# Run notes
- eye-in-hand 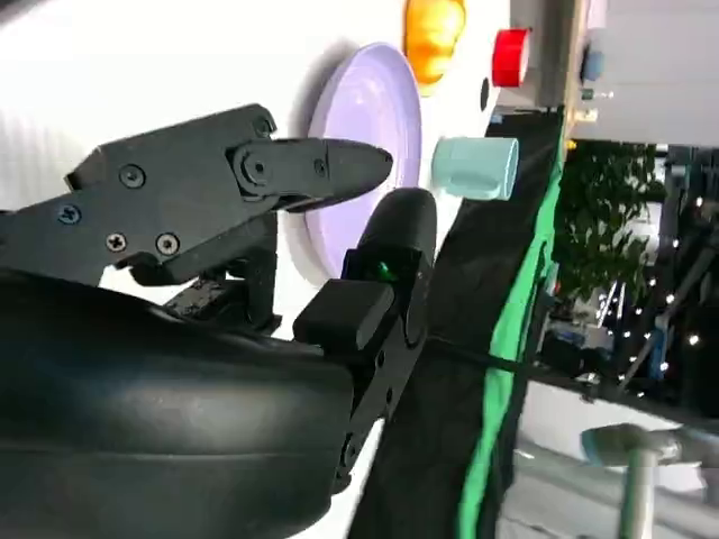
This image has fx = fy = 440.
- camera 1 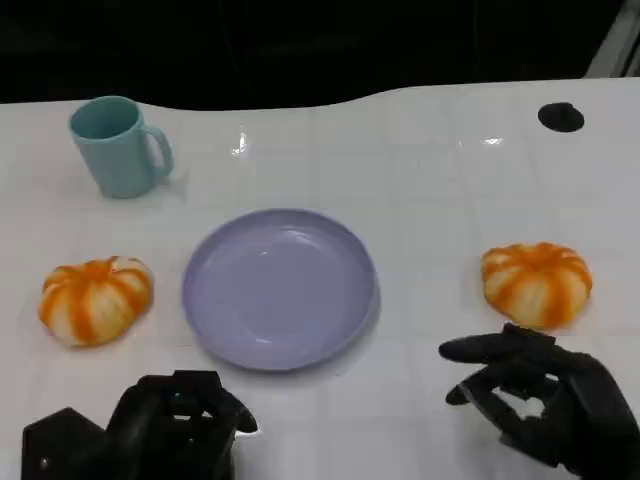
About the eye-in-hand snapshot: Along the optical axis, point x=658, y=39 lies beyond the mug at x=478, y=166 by 4.4 ft.
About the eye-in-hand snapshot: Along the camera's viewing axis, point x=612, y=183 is 12.1 ft out.
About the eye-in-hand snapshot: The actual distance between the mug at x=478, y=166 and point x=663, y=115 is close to 7.3 ft.
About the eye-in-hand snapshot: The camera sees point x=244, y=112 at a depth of 0.3 ft.
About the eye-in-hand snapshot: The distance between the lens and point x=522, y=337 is 3.9 ft.
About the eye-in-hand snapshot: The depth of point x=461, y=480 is 2.8 ft.
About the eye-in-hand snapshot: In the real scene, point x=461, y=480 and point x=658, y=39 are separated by 6.8 ft, point to point.
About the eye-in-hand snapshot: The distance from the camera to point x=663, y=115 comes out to 7.1 ft.
